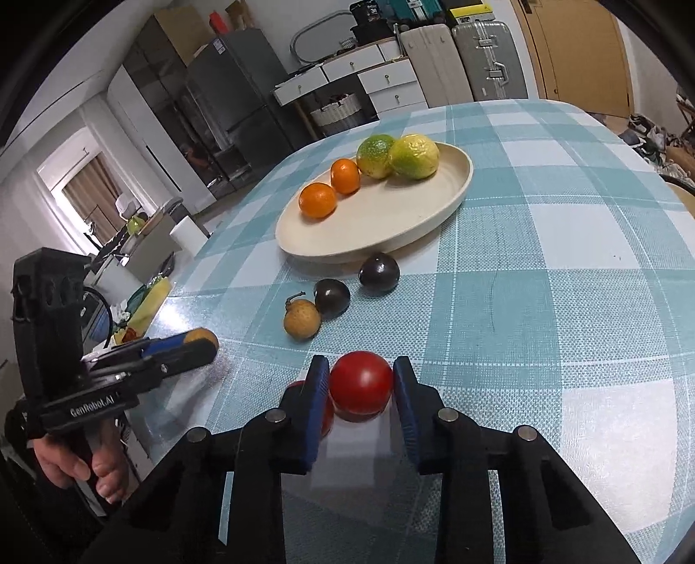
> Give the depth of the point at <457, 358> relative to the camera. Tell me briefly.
13.4 cm.
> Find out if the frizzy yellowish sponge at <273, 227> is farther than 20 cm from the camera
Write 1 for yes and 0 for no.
I can't find the frizzy yellowish sponge in this picture.
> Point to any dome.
I don't see the dome anywhere in the frame.
